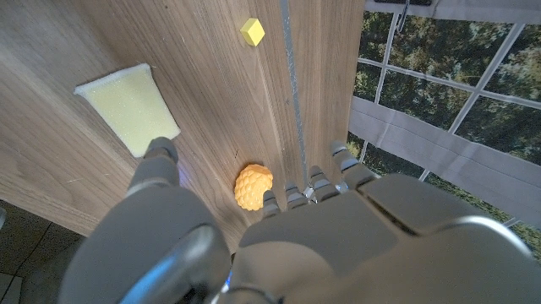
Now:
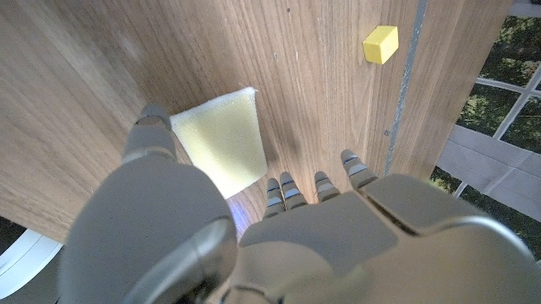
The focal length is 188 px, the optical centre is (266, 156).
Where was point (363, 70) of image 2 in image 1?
[248, 51]
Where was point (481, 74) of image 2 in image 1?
[359, 55]
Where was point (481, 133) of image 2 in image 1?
[368, 100]
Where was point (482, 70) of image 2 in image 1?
[359, 51]
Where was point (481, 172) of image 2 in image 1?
[373, 131]
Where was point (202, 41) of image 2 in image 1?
[96, 30]
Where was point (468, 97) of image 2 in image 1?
[356, 73]
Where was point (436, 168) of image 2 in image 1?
[349, 133]
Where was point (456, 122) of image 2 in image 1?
[353, 94]
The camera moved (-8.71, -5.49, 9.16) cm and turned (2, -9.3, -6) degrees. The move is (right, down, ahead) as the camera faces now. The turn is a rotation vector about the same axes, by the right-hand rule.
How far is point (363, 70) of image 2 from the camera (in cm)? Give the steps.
Same point in image 1: (248, 51)
Lens distortion: small, but non-square pixels can throw off triangulation
Estimated depth ≈ 24.7 cm
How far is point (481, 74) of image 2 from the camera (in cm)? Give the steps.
Same point in image 1: (359, 55)
Lens distortion: small, but non-square pixels can throw off triangulation
Estimated depth ≈ 41.6 cm
